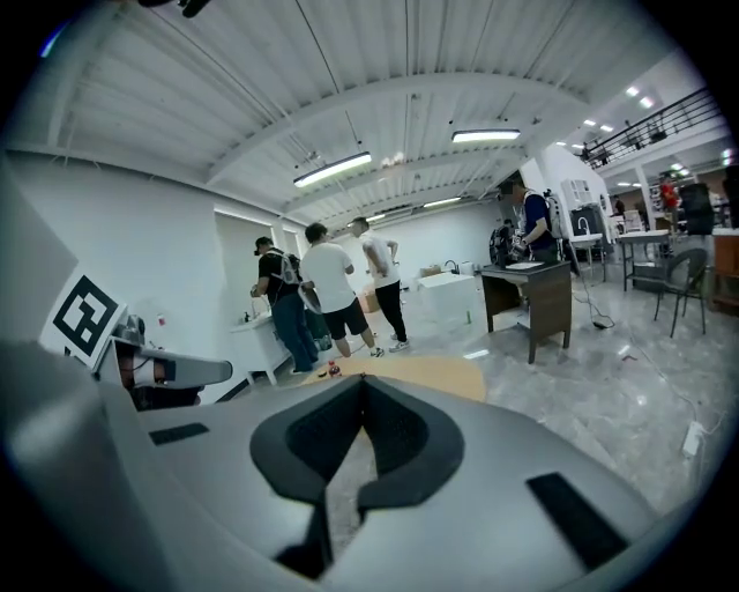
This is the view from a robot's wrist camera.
Question: farther from camera: the table at (439, 374) than point (491, 399)?
A) No B) Yes
Answer: A) No

Question: farther from camera: point (442, 371) than point (462, 142)?
A) No B) Yes
Answer: A) No

Question: farther from camera: point (282, 370) than point (259, 232)?
A) No B) Yes
Answer: A) No

Question: farther from camera: point (516, 359) than point (260, 172)?
A) Yes B) No
Answer: B) No

